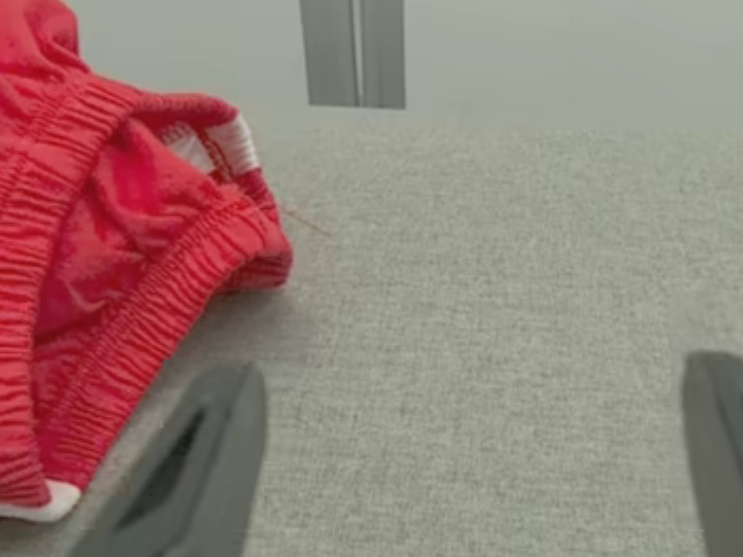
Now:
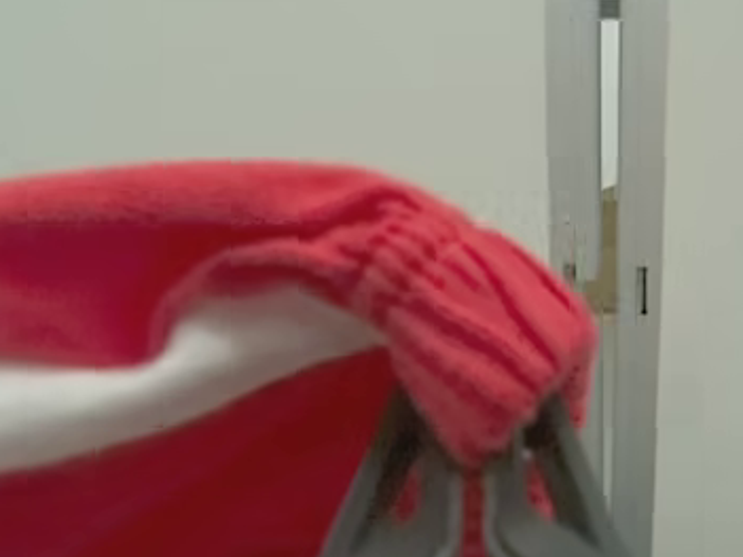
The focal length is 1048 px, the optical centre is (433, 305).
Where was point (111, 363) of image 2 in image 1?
moved
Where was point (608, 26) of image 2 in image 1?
out of view
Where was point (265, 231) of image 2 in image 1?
moved
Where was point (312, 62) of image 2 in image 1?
out of view
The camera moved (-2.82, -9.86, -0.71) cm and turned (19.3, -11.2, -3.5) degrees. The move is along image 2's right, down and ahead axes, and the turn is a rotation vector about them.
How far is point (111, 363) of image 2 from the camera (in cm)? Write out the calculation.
Match in image 1: it moved, so can't triangulate
Depth: about 10.0 cm
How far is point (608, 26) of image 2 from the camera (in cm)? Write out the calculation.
Match in image 1: out of view, so can't triangulate
Depth: about 70.8 cm
